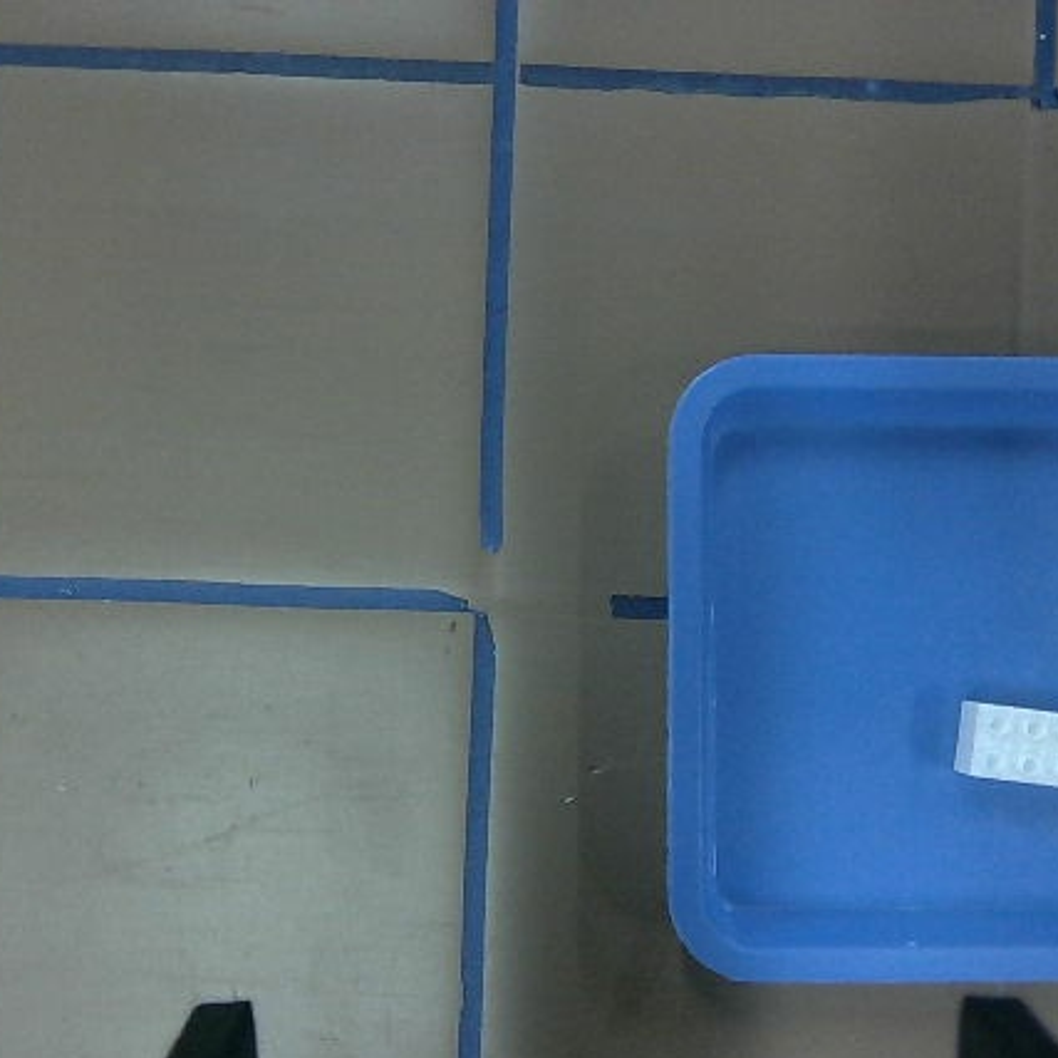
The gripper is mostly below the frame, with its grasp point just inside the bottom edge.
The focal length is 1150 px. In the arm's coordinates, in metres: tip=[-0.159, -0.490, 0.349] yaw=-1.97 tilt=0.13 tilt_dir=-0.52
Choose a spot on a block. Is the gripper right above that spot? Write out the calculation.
Block: pixel (1022, 744)
Going straight down, the gripper lands at: (542, 740)
Gap right in the image ≈ 0.207 m
Gap up in the image ≈ -0.003 m
Image right, in the arm's axes = (cos(yaw), sin(yaw)) = (cos(-1.97), sin(-1.97)) = (-0.389, -0.921)
Image up, in the arm's axes = (-sin(yaw), cos(yaw)) = (0.921, -0.389)
Move = gap right * image right + gap up * image up = 0.207 * (-0.389, -0.921) + (-0.003) * (0.921, -0.389) = (-0.083, -0.189) m
Target = tip + move = (-0.159, -0.490) + (-0.083, -0.189) = (-0.242, -0.679) m
Distance to move = sqrt((-0.083)^2 + (-0.189)^2) = 0.206 m
Lined up (within 0.02 m)? 0.206 >= 0.02, so no
